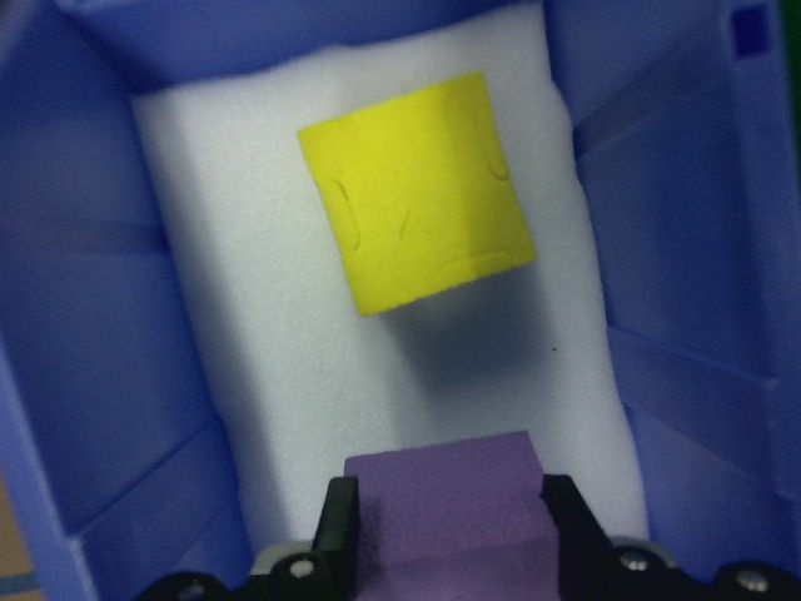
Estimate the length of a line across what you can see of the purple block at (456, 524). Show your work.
Actual span ≈ 4.4 cm
Edges: (360, 534), (549, 515)
Span in pixels = √((549 - 360)² + (534 - 515)²) = 190 px
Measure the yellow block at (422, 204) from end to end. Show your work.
Actual span ≈ 6.6 cm
Edges: (389, 101), (450, 287)
Span in pixels = √((450 - 389)² + (287 - 101)²) = 196 px
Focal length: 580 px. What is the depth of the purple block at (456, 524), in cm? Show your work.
Distance from the camera = focal length × actual span / span in pixels = 580 × 4.4 / 190 = 13.4 cm
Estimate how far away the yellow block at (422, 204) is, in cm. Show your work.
Distance from the camera = focal length × actual span / span in pixels = 580 × 6.6 / 196 = 19.5 cm
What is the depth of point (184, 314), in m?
0.25
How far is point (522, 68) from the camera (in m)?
0.24
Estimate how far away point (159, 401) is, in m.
0.21
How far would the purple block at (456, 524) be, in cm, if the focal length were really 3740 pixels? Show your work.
Distance from the camera = focal length × actual span / span in pixels = 3740 × 4.4 / 190 = 86.6 cm
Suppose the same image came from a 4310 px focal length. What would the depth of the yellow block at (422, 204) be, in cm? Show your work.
Distance from the camera = focal length × actual span / span in pixels = 4310 × 6.6 / 196 = 145.1 cm
